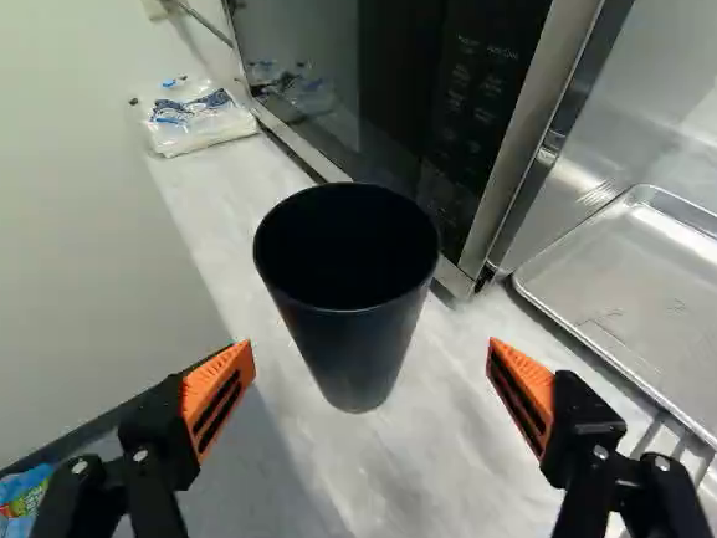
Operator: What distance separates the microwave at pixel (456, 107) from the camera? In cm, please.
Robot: 19.1 cm.
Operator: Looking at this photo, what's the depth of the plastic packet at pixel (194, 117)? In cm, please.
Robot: 52.5 cm.
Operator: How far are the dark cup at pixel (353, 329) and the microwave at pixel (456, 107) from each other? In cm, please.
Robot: 15.9 cm.
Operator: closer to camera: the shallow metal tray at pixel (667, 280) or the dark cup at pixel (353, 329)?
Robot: The dark cup.
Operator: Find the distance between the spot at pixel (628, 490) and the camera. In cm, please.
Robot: 9.5 cm.
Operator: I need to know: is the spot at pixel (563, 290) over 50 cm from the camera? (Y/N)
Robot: N.
